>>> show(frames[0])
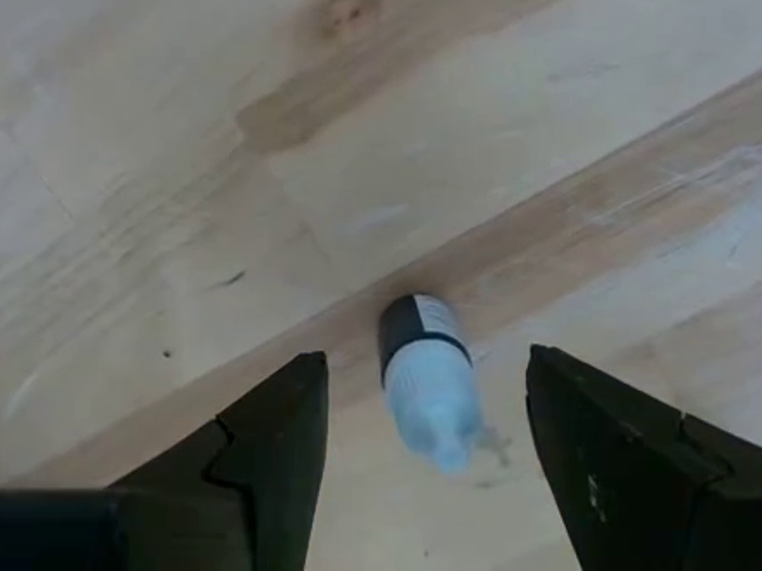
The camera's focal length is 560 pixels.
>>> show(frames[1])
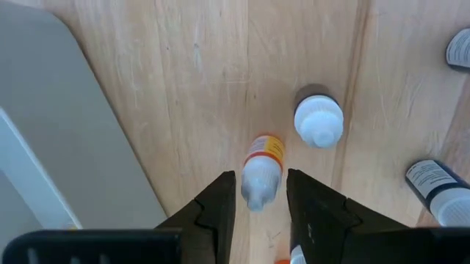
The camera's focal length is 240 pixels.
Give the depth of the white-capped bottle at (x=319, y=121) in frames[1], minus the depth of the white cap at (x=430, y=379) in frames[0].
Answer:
-2.3 cm
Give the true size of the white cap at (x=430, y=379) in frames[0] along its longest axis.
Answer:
2.4 cm
